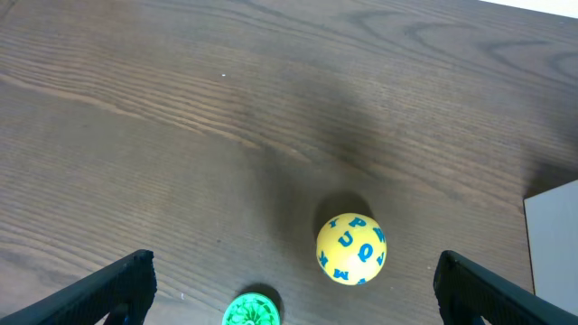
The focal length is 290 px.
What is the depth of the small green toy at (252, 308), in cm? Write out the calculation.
Physical size ≈ 4.5 cm
Edge pixels: (227, 308), (276, 308)
Size in pixels = 276 - 227 = 49 px
Depth = focal length * physical size / size in pixels = 290 * 4.5 / 49 = 26.6 cm
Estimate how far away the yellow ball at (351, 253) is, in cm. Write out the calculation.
Physical size ≈ 6.2 cm
Edge pixels: (351, 213), (351, 284)
Size in pixels = 284 - 213 = 71 px
Depth = focal length * physical size / size in pixels = 290 * 6.2 / 71 = 25.3 cm
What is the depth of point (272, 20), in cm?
44.4
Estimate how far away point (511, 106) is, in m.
0.38
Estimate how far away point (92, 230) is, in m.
0.32
